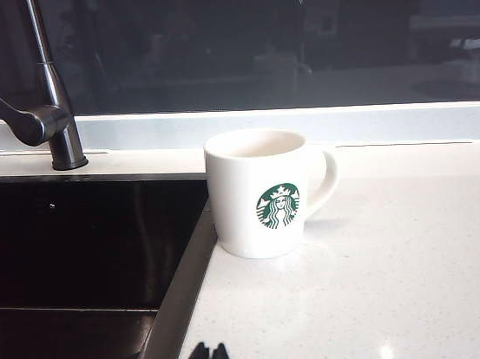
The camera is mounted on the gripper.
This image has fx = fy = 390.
(1) If I'm looking through this camera, how far away is the white ceramic mug @ (257, 169) in centimeters? No need to be exact. Leave out the unit.
Solution: 29
(2) Before I pick it up, is the white ceramic mug @ (257, 169) wider than 6.8 cm? Yes or no?
Solution: Yes.
(3) How far away from the viewer does the faucet @ (49, 123) sit in centimeters? No need to be exact. Leave out the unit.
Solution: 50
(4) Any idea how far the faucet @ (49, 123) is from the white ceramic mug @ (257, 169) in centimeters? No need to be exact. Leave out the unit.
Solution: 35
